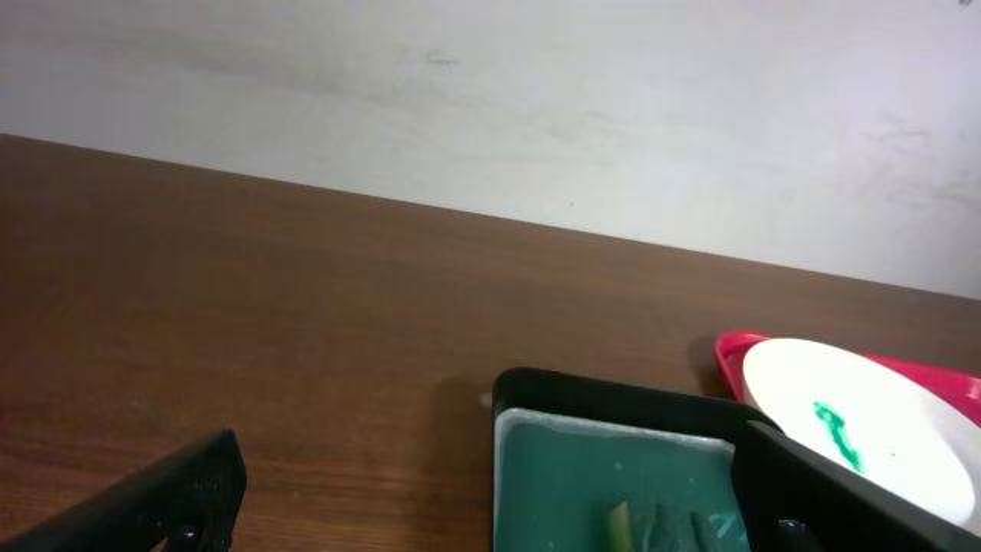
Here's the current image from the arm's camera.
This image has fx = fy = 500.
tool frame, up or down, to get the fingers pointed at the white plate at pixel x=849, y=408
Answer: Move down.
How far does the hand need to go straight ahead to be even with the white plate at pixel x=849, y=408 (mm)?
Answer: Still 253 millimeters.
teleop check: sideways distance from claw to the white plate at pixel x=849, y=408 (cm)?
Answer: It comes to 30.0 centimeters right.
